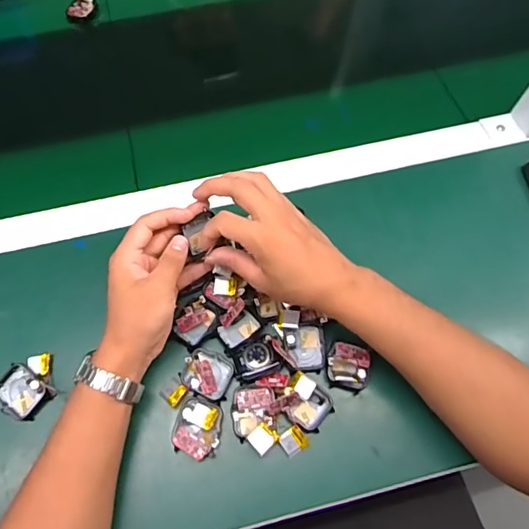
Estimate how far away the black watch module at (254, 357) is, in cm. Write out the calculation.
Edges: (235, 377), (278, 355)
True span ≈ 4.4 cm
Span in pixels = √((278 − 235)² + (377 − 355)²) = 48 px
Focal length ≈ 470 px
Depth = focal length × true span / span in pixels = 470 × 4.4 / 48 = 43.1 cm
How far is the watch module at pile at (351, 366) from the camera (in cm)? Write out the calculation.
Edges: (348, 343), (349, 389)
True span ≈ 4.3 cm
Span in pixels = √((349 − 348)² + (389 − 343)²) = 46 px
Depth = focal length × true span / span in pixels = 470 × 4.3 / 46 = 43.9 cm
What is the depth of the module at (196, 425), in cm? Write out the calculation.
Edges: (207, 401), (189, 456)
True span ≈ 5.2 cm
Span in pixels = √((207 − 189)² + (456 − 401)²) = 58 px
Depth = focal length × true span / span in pixels = 470 × 5.2 / 58 = 42.1 cm
